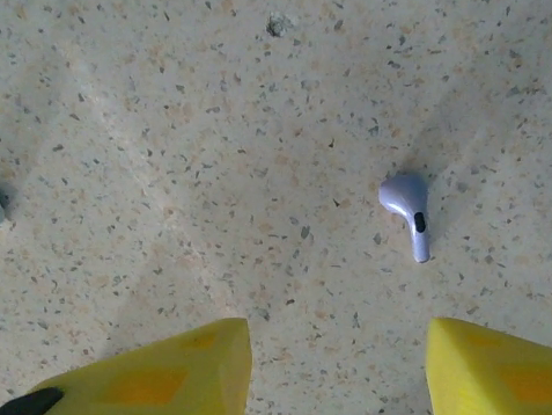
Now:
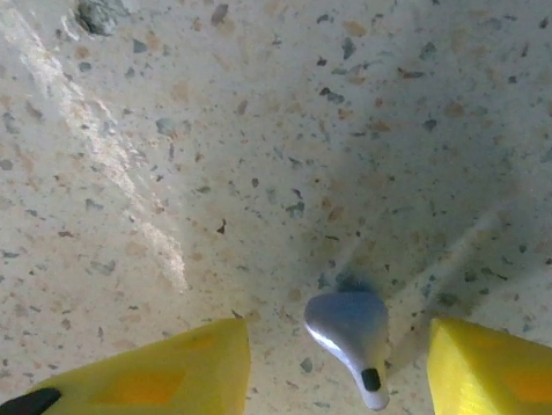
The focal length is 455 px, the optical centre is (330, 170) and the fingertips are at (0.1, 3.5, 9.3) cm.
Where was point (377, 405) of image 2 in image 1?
[423, 254]
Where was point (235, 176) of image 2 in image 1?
[341, 111]
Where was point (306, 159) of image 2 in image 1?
[380, 100]
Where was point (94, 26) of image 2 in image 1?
[275, 32]
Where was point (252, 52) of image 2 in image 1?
[354, 43]
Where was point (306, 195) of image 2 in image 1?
[379, 121]
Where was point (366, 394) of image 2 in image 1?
[416, 236]
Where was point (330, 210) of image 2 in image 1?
[393, 130]
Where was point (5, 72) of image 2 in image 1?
[226, 58]
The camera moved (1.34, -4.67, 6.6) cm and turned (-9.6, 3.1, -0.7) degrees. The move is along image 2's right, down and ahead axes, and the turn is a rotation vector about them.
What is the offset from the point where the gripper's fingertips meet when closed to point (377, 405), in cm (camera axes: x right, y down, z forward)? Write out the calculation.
In image 1: (423, 254)
Lens distortion: small
Without the rotation = (423, 254) rotated by (9.6, -3.1, 0.7) degrees = (396, 177)
Disparity in y = 177 - 405 = -228 px
Pixels from centre = 177 - 170 = 7 px
Depth = (focal length * move down - pixels from centre * move ahead) / disparity = (455 * (-4.67) - 7 * 6.6) / (-228) = (-2124.85 - 46.2) / (-228) = -2171.05 / (-228) = 9.5 cm
Right of the camera = (x - centre x) * depth / focal length = (377 - 330) * 9.5 / 455 = 1.0 cm
Down from the camera = (y - centre y) * depth / focal length = (405 - 170) * 9.5 / 455 = 4.9 cm
From the fingertips = (right, down, depth) - fingertips = (1.0, 4.9, 9.5) - (0.1, 3.5, 9.3) = (0.9, 1.4, 0.2) cm
Would the fingertips close on that exact spot? maybe
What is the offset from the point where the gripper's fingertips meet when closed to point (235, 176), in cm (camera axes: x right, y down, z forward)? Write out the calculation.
In image 1: (341, 111)
Lens distortion: small
Without the rotation = (341, 111) rotated by (9.6, -3.1, 0.7) degrees = (317, 31)
Disparity in y = 31 - 176 = -145 px
Pixels from centre = 31 - 170 = -139 px
Depth = (focal length * move down - pixels from centre * move ahead) / disparity = (455 * (-4.67) - (-139) * 6.6) / (-145) = (-2124.85 - (-917.4)) / (-145) = -1207.45 / (-145) = 8.3 cm
Right of the camera = (x - centre x) * depth / focal length = (235 - 330) * 8.3 / 455 = -1.7 cm
Down from the camera = (y - centre y) * depth / focal length = (176 - 170) * 8.3 / 455 = 0.1 cm
From the fingertips = (right, down, depth) - fingertips = (-1.7, 0.1, 8.3) - (0.1, 3.5, 9.3) = (-1.8, -3.4, -1.0) cm
Would the fingertips close on that exact spot? no
